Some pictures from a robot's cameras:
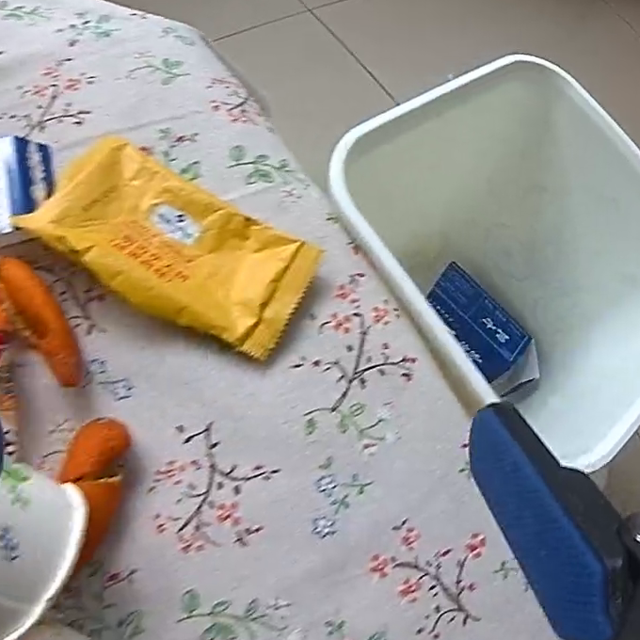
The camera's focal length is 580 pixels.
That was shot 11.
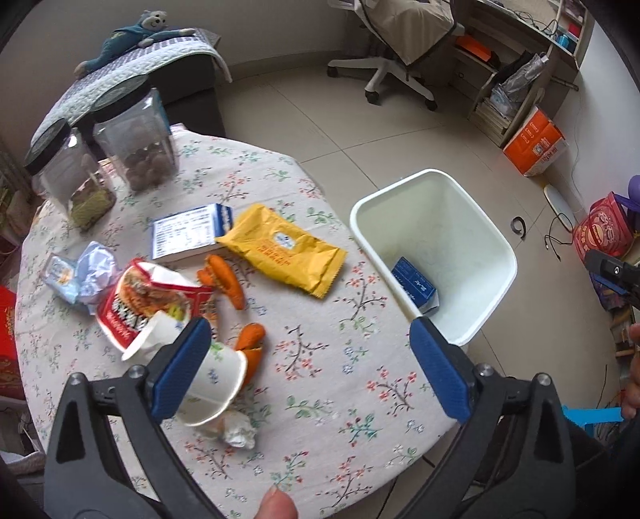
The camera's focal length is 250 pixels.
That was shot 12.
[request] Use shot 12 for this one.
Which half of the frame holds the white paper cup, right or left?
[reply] Left.
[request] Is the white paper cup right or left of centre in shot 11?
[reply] Left.
